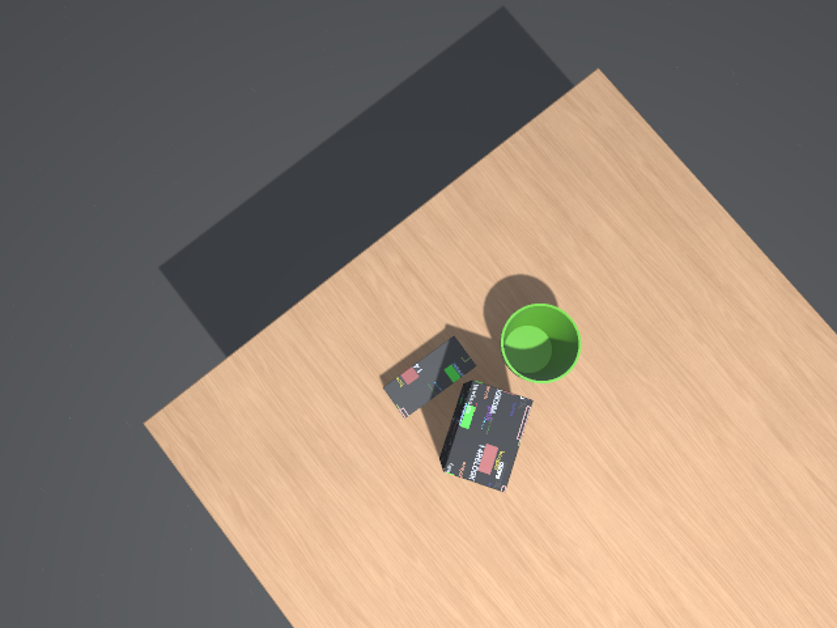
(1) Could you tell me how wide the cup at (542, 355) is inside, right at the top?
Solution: 8.6 cm
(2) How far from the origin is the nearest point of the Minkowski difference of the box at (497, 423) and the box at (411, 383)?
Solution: 0.8 cm
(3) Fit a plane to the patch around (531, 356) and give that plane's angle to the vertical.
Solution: 90°
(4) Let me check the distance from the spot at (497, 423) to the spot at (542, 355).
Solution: 18.4 cm
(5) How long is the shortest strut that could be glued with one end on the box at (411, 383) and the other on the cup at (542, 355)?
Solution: 3.4 cm
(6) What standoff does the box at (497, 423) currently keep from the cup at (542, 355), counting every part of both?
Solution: 2.2 cm
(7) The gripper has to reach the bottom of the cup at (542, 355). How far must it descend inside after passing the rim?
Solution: 8.9 cm
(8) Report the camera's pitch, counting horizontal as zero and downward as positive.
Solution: 82°
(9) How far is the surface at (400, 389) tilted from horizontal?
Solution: 0°
